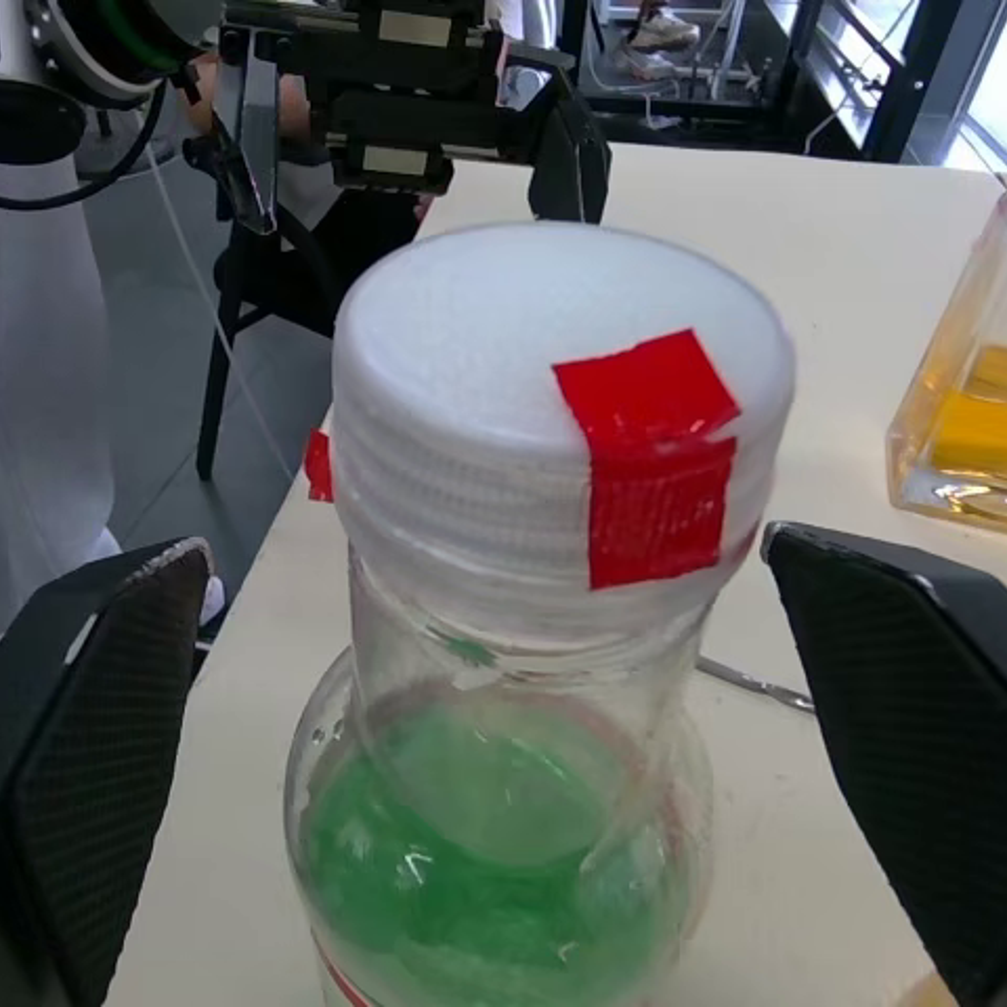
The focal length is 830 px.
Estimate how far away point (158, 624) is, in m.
0.083
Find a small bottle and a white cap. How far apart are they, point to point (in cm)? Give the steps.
Small bottle: at (987, 429), depth ≈ 30.9 cm
White cap: at (464, 460), depth ≈ 6.0 cm
Offset across the image ≈ 21.6 cm
Depth offset = 30.9 - 6.0 = 24.9 cm
Distance = √(offset across the image² + depth offset²) = √(21.6² + 24.9²) = 33.0 cm
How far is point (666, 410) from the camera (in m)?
0.062
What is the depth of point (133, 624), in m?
0.076
